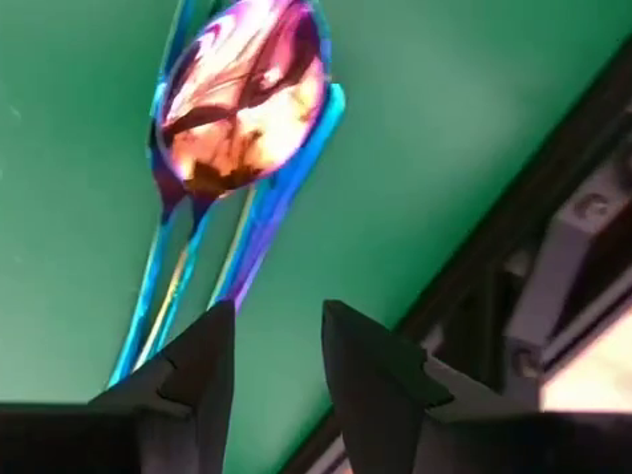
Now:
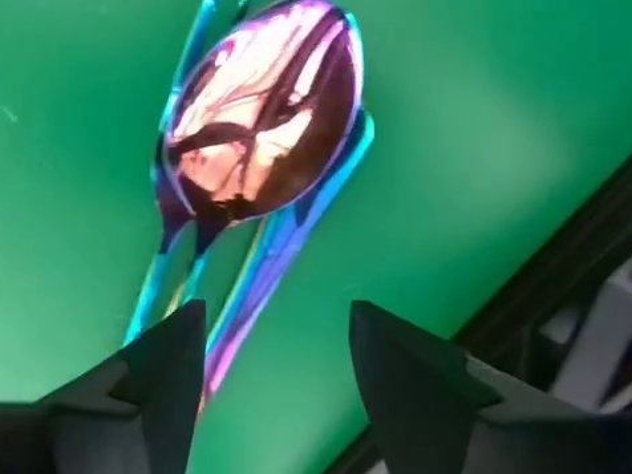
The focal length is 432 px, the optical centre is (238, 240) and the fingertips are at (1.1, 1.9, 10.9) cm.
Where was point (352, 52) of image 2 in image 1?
[319, 35]
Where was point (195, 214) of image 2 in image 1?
[190, 188]
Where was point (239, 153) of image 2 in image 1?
[225, 129]
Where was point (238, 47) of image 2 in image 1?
[219, 38]
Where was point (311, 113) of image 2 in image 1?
[285, 91]
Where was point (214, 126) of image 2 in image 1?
[201, 109]
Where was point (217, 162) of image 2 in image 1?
[206, 139]
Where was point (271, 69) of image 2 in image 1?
[247, 56]
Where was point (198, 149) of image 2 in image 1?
[188, 129]
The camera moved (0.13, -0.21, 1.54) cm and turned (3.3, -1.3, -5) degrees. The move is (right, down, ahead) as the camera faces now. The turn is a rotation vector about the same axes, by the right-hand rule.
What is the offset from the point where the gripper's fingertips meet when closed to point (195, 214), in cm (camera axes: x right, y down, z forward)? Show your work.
Same point in image 1: (190, 188)
Lens distortion: small, but there's too little parallax to triangulate reliably
Depth ≈ 11.7 cm
Right of the camera = (x − centre x) × depth ÷ focal length = (195 − 238) × 11.7 ÷ 432 = -1.2 cm
Down from the camera = (y − centre y) × depth ÷ focal length = (214 − 240) × 11.7 ÷ 432 = -0.7 cm
Offset = (right, down, depth) − fingertips = (-1.2, -0.7, 11.7) − (1.1, 1.9, 10.9) = (-2.3, -2.6, 0.8) cm
Would closing now pinch that exact spot? no
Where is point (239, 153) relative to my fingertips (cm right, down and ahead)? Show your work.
Same point in image 1: (225, 129)
Lens distortion: small
Corrected for the turn = (225, 129) rotated by (-3.3, 1.3, 5) degrees = (243, 155)
Parallax in x = 243 − 239 = 4 px, too small to triangulate
Depth ≈ 10.3 cm
Right of the camera = (x − centre x) × depth ÷ focal length = (239 − 238) × 10.3 ÷ 432 = 0.0 cm
Down from the camera = (y − centre y) × depth ÷ focal length = (153 − 240) × 10.3 ÷ 432 = -2.1 cm
Offset = (right, down, depth) − fingertips = (0.0, -2.1, 10.3) − (1.1, 1.9, 10.9) = (-1.1, -4.0, -0.6) cm
Would closing now pinch that exact spot? no
